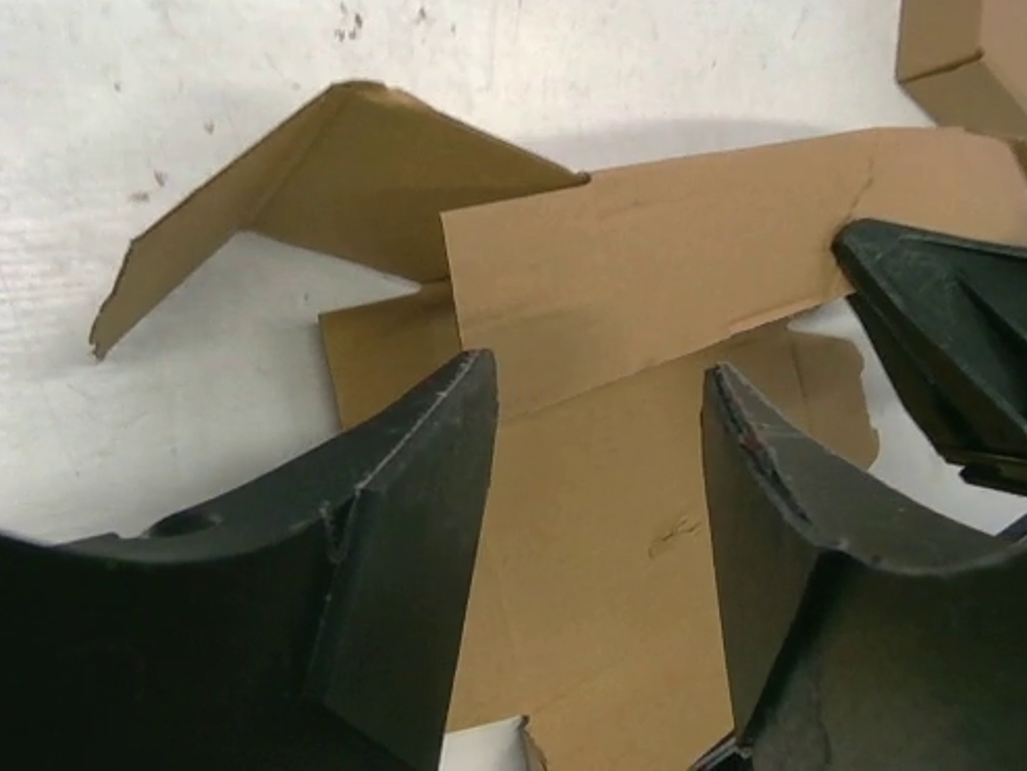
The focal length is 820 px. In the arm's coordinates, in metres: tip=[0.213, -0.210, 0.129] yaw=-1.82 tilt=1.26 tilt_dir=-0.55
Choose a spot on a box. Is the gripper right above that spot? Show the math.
Box: at (976, 3)
Spot straight below the gripper: (512, 388)
Offset right in the image ≈ 0.314 m
Offset up in the image ≈ 0.246 m
Image right, in the arm's axes = (cos(yaw), sin(yaw)) = (cos(-1.82), sin(-1.82)) = (-0.247, -0.969)
Image up, in the arm's axes = (-sin(yaw), cos(yaw)) = (0.969, -0.247)
Move = offset right * image right + offset up * image up = 0.314 * (-0.247, -0.969) + 0.246 * (0.969, -0.247) = (0.161, -0.365) m
New position = tip + move = (0.213, -0.210) + (0.161, -0.365) = (0.374, -0.575) m
Length of the move = sqrt(0.161^2 + (-0.365)^2) = 0.399 m
Lined up (within 0.02 m)? 0.399 >= 0.02, so no
